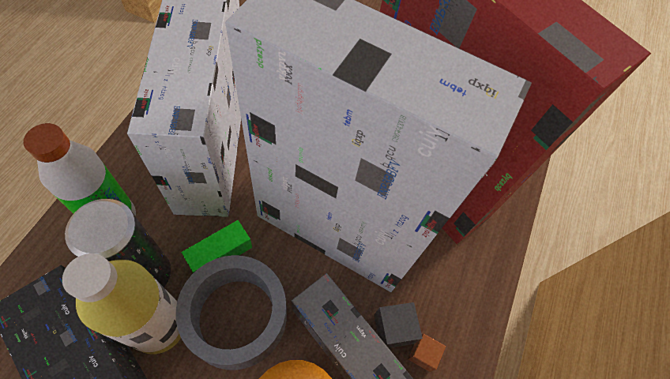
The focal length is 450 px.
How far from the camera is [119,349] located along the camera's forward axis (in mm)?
408

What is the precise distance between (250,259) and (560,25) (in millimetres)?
329

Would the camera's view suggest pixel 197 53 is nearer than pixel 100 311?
No

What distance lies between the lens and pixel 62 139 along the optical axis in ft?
1.206

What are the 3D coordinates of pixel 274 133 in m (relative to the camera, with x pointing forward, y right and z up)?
(0.343, -0.046, 0.042)

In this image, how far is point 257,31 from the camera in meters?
0.263

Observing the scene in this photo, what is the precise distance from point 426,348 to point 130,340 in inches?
10.64

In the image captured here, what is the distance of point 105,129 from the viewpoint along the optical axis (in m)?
1.513

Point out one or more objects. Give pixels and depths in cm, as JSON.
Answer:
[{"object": "bottle", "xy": [122, 302], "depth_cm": 32.5}, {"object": "block", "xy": [218, 245], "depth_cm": 47.2}]

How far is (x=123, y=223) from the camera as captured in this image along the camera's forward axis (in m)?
0.365

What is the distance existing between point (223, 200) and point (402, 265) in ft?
0.654

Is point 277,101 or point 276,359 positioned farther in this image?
point 276,359

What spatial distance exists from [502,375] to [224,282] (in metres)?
1.069

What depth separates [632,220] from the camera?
1529 millimetres

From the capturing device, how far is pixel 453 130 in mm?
243

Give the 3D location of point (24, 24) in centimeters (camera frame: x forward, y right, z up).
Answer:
(168.4, -115.7, 61.3)

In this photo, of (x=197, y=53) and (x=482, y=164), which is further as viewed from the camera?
(x=197, y=53)

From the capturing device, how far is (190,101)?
38.6 centimetres
